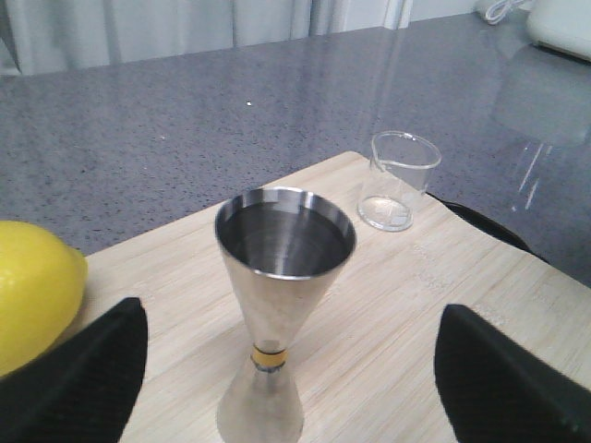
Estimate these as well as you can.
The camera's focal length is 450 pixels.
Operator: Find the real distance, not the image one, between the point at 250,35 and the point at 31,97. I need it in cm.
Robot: Roughly 34.2 centimeters.
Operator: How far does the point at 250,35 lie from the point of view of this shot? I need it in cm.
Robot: Somewhere near 70.6 centimeters.
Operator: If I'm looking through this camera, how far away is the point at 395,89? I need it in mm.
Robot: 636 millimeters or so.
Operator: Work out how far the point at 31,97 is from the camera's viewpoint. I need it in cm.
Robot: About 47.5 centimeters from the camera.
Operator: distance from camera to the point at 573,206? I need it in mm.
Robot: About 449 millimeters.
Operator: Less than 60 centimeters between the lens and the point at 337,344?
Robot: Yep.
